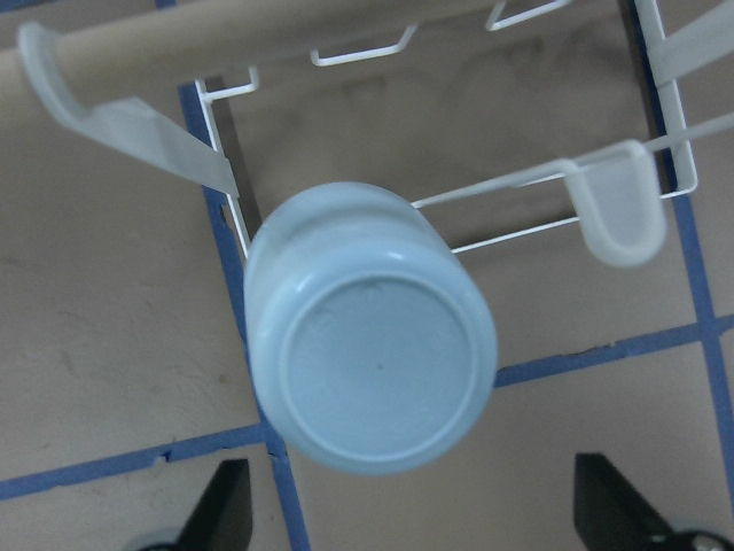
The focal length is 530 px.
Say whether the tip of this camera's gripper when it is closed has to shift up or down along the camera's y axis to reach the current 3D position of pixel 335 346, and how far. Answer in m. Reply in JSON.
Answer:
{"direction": "up", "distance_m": 0.042}

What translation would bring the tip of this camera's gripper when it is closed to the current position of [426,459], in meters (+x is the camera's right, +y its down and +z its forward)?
(0.002, -0.014, -0.033)

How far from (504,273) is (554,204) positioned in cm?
4.4

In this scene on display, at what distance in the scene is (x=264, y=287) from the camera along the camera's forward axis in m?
0.129

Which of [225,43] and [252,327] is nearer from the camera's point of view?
[225,43]

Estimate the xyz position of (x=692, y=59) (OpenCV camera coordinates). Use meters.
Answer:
(0.148, -0.099, 0.243)

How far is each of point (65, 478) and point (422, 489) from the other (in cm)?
18.7

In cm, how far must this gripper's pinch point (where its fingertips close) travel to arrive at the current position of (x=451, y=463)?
13.5

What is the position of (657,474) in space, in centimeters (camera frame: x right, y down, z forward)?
(15.7, 10.8, 28.9)

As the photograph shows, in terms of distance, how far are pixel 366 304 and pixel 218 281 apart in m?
0.174

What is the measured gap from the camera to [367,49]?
10.42 inches

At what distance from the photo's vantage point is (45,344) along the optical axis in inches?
10.73

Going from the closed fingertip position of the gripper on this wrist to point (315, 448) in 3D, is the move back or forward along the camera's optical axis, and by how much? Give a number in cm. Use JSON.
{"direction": "back", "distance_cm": 3.8}

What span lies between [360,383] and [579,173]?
70 mm

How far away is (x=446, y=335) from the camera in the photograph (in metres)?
0.120

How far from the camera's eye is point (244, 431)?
0.917ft

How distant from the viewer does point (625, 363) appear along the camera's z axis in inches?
11.20

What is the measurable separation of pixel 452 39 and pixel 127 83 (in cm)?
20.4

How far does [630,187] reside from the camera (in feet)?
0.408

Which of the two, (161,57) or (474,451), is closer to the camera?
(161,57)

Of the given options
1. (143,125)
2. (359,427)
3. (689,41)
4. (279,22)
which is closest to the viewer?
(279,22)

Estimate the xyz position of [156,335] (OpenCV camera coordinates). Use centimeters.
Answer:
(-10.9, 3.1, 27.4)

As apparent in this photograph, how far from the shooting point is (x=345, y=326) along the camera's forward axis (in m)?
0.118

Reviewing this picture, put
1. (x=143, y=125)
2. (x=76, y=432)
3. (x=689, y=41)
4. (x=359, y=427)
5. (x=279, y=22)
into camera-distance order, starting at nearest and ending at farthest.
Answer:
(x=279, y=22) → (x=359, y=427) → (x=143, y=125) → (x=689, y=41) → (x=76, y=432)

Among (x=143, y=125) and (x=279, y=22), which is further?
(x=143, y=125)

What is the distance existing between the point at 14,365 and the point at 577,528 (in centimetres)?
27.2

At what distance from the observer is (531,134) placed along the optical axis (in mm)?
273
